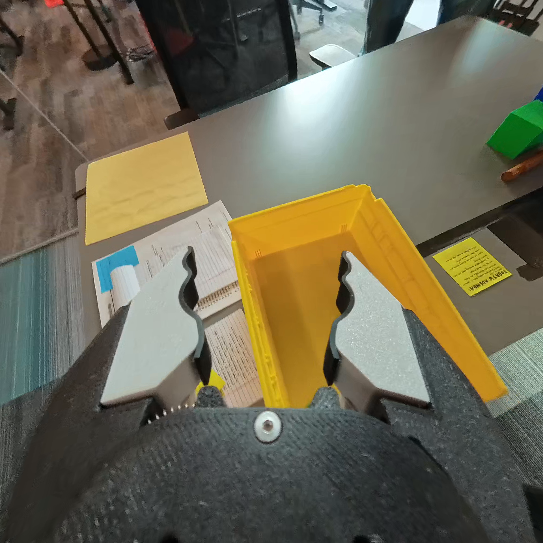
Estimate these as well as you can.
Q: Is pixel x=74, y=133 out past 150 inches from the camera?
A: No.
Q: In this image, is pixel x=130, y=386 over 1 inch away from the camera?
A: Yes.
Q: Depth comparison between pixel x=101, y=9 and pixel x=79, y=382: which is farther?
A: Pixel x=101, y=9.
Q: Could you estimate how far pixel x=467, y=344 is from the camera?
A: Pixel x=467, y=344 sits about 9 inches away.
Q: is pixel x=36, y=32 closer than 60 inches to the camera
A: No.
Q: Tell me how far it is between pixel x=130, y=386 and pixel x=36, y=32.
A: approx 222 inches
Q: Less than 6 inches from the camera: is that where pixel x=478, y=303 is?
A: No.
Q: Work out how far pixel x=467, y=344 is from pixel x=101, y=9.
A: ~198 inches
